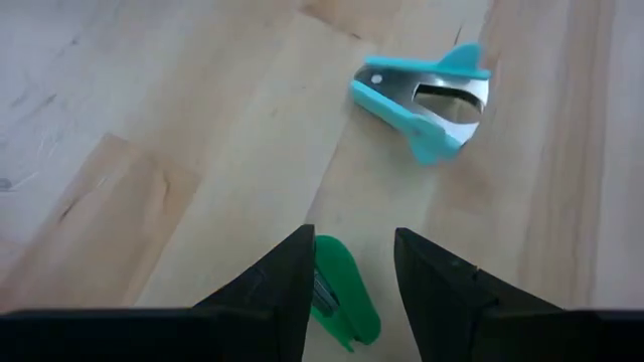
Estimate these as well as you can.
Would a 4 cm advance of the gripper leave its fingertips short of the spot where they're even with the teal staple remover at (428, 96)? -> yes
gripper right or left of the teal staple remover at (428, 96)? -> left
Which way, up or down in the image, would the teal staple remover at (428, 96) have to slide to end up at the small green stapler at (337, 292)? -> down
